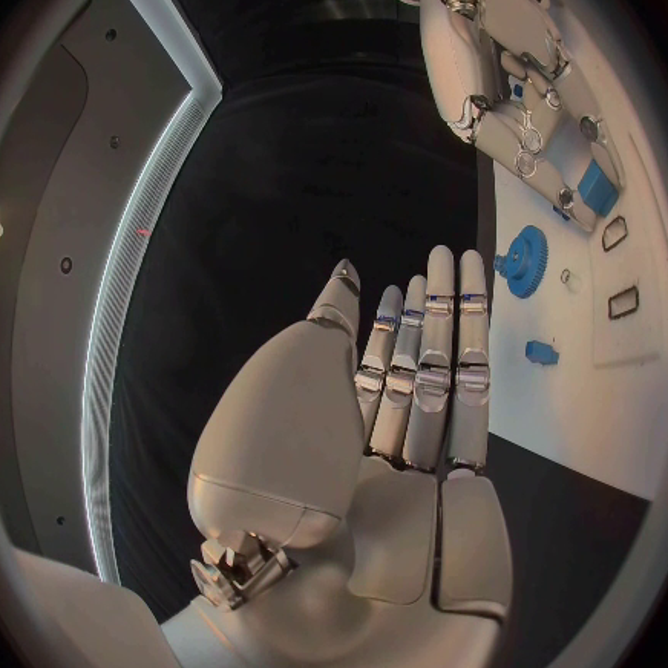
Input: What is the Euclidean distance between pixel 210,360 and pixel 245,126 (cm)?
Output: My estimate is 95.8 cm.
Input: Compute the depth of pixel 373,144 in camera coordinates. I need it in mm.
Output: I'd estimate 654 mm.
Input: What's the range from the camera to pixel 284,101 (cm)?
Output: 78.7 cm, roughly.
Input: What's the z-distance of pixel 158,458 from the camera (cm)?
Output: Somewhere near 64.9 cm.
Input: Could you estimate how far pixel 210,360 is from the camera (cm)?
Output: 66.5 cm, roughly.
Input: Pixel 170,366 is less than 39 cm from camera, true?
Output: No.
